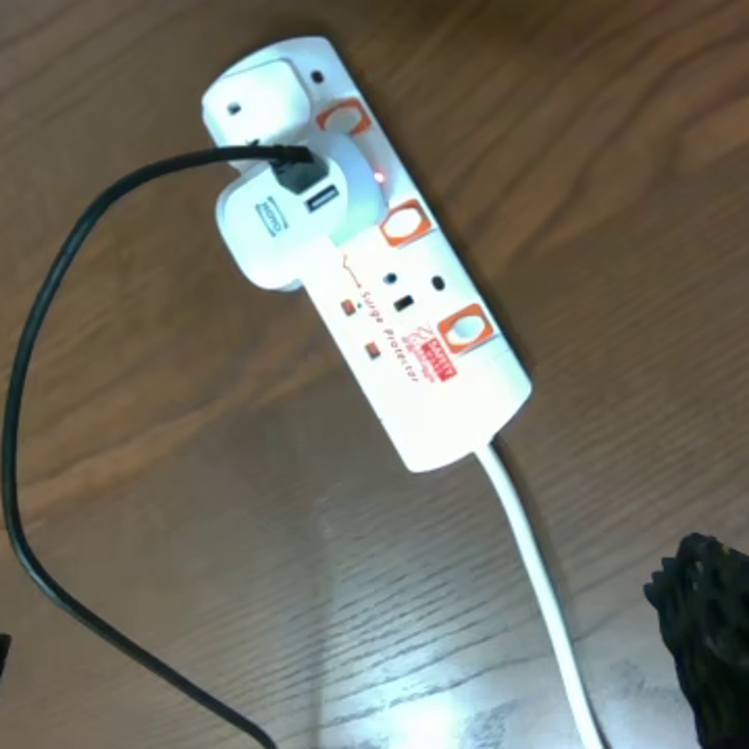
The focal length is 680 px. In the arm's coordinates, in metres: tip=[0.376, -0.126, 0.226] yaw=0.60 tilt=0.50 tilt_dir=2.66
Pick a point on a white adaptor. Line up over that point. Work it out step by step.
White adaptor: at (329, 225)
Spot straight below the gripper: (420, 454)
Error right in the image ≈ -0.033 m
Error up in the image ≈ 0.095 m
Image right, in the arm's axes = (cos(yaw), sin(yaw)) = (cos(0.60), sin(0.60)) = (0.825, 0.565)
Image up, in the arm's axes = (-sin(yaw), cos(yaw)) = (-0.565, 0.825)
Move = error right * image right + error up * image up = -0.033 * (0.825, 0.565) + 0.095 * (-0.565, 0.825) = (-0.081, 0.060) m
Goal = tip + move = (0.376, -0.126) + (-0.081, 0.060) = (0.295, -0.066) m
Length of the move = sqrt((-0.081)^2 + 0.060^2) = 0.101 m
Lined up already (within 0.02 m)? 0.101 >= 0.02, so no
